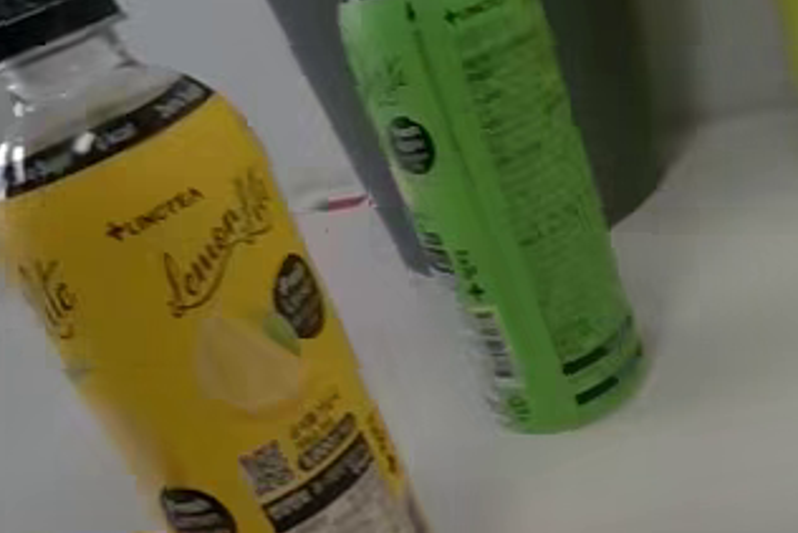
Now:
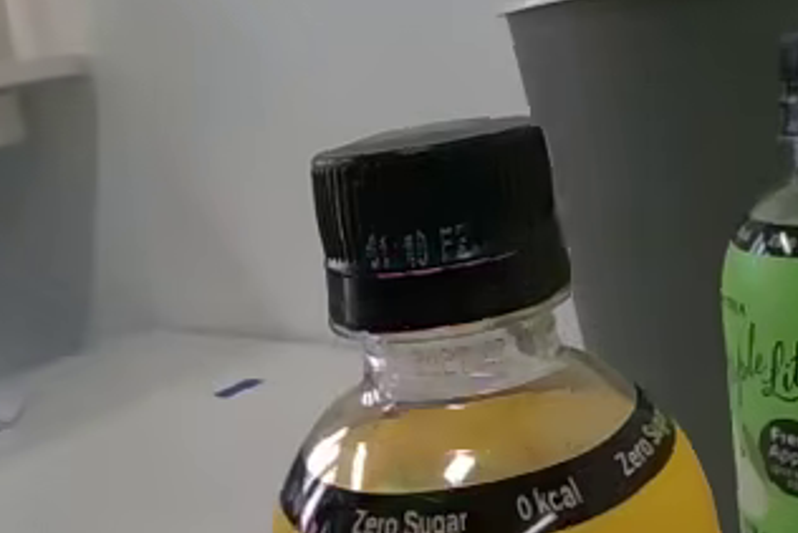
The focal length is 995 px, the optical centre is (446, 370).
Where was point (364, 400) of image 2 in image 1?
[16, 112]
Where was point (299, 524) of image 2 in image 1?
out of view
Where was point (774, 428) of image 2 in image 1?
[393, 127]
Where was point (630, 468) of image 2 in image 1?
[166, 113]
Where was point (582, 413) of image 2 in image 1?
[136, 89]
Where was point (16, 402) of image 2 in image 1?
out of view
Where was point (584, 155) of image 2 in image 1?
out of view
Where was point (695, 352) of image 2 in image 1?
hidden
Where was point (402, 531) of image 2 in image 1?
[39, 174]
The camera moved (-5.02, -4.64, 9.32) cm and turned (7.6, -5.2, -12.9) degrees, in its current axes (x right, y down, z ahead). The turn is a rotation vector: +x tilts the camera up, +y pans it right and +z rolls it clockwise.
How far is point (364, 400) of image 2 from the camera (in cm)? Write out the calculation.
Match in image 1: (16, 112)
Lens distortion: small
Without the rotation = (16, 112) rotated by (-7.6, 5.2, 12.9) degrees = (179, 180)
Shift in y = 180 - 400 = -220 px
Pixels from centre = 180 - 370 = -190 px
Depth = (focal length * move down - pixels from centre * move ahead) / shift = (995 * (-4.64) - (-190) * 9.32) / (-220) = (-4616.8 - (-1770.8)) / (-220) = -2846 / (-220) = 12.9 cm
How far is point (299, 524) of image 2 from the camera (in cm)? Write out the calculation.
Match in image 1: out of view, so can't triangulate
Depth ≈ 12.6 cm
